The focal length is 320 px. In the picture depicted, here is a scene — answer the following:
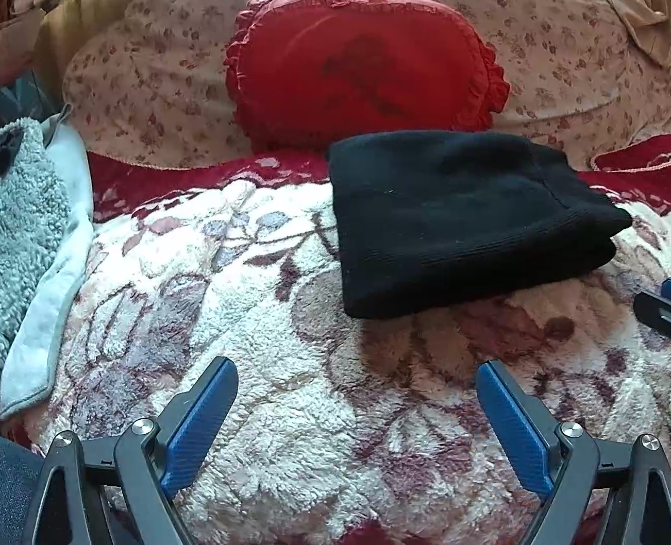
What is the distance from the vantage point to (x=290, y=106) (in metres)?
0.393

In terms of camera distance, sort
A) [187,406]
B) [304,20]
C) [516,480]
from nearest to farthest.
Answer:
[187,406] < [516,480] < [304,20]

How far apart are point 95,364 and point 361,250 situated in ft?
0.600

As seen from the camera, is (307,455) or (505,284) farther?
(505,284)

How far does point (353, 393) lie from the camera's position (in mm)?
143

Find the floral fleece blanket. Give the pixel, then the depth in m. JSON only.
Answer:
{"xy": [258, 335], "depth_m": 0.168}

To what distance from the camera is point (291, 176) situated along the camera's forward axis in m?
0.322

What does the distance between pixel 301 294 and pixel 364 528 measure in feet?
0.437

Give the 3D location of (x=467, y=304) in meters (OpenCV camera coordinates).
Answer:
(0.076, 0.018, 0.172)

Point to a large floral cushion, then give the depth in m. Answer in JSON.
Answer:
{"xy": [567, 47], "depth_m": 0.423}

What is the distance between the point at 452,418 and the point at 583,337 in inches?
3.97

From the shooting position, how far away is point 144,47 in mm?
474

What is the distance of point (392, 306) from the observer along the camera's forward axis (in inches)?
5.96

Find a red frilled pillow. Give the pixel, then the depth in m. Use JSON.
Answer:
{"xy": [361, 63], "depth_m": 0.360}

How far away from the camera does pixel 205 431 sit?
0.268 ft

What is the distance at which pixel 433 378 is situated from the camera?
144 millimetres

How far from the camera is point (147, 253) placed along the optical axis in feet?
0.789

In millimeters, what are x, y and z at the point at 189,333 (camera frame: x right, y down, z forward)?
(-86, 35, 171)

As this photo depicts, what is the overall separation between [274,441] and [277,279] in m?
0.100

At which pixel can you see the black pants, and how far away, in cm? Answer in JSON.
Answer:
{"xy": [459, 216], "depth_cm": 16.5}

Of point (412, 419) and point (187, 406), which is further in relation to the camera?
point (412, 419)
